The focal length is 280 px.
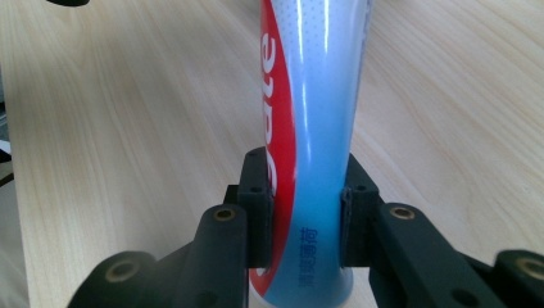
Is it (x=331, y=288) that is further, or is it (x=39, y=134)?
(x=39, y=134)

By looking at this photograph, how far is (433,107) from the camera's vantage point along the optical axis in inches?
7.23

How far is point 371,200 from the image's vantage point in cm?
7.6

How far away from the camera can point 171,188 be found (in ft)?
0.603

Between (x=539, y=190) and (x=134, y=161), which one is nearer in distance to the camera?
(x=539, y=190)

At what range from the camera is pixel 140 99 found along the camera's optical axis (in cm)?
21.9

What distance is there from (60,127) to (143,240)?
0.401 feet

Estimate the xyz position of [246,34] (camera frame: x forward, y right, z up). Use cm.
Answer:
(23.4, -2.1, 10.0)

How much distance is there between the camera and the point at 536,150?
0.536ft

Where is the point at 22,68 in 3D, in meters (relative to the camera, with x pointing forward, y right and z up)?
(0.252, -0.227, 0.077)

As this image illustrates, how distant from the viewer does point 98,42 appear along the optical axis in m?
0.254

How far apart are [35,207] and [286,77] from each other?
0.695 feet

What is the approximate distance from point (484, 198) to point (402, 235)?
0.131 m

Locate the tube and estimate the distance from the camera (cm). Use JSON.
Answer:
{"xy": [314, 128], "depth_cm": 7.4}

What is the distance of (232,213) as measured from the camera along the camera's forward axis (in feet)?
0.233

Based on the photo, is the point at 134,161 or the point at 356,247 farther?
the point at 134,161

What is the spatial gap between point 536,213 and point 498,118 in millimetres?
60

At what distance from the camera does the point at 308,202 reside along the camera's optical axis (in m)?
0.078
